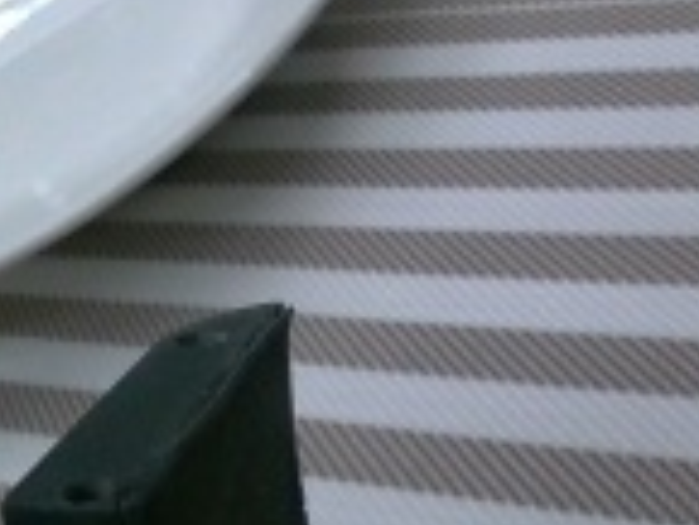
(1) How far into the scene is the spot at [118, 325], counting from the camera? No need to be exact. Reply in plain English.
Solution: Along the camera's viewing axis, the spot at [118, 325] is 24 cm out.
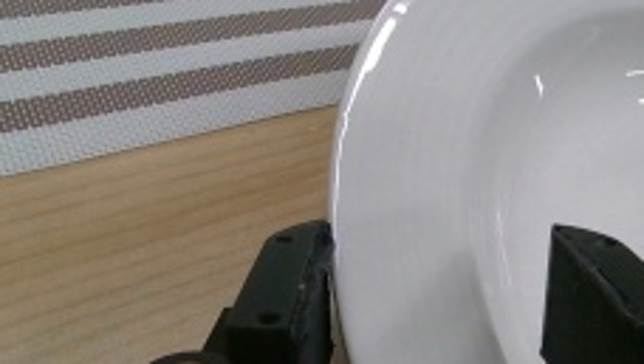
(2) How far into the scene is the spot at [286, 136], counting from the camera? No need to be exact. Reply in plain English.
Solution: Along the camera's viewing axis, the spot at [286, 136] is 19 cm out.
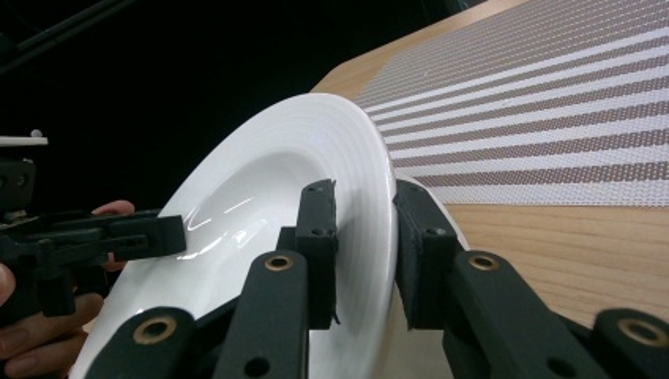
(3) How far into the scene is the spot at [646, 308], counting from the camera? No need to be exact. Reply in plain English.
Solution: Along the camera's viewing axis, the spot at [646, 308] is 11 cm out.
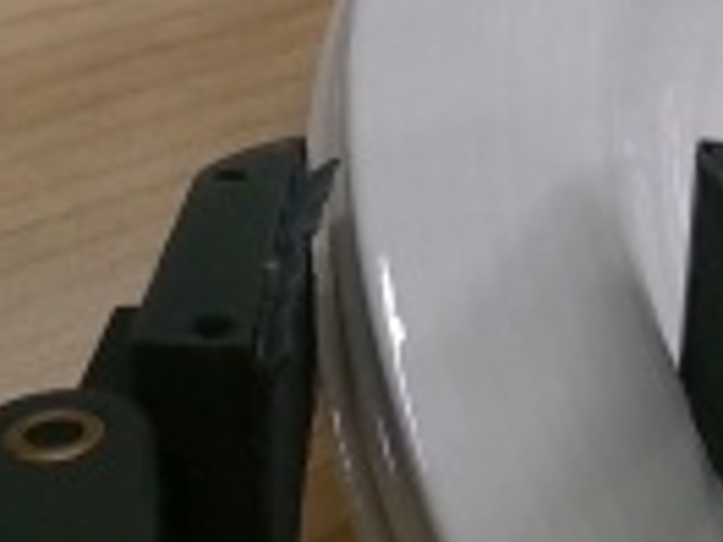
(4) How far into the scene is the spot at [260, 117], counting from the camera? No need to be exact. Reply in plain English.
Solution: Along the camera's viewing axis, the spot at [260, 117] is 16 cm out.
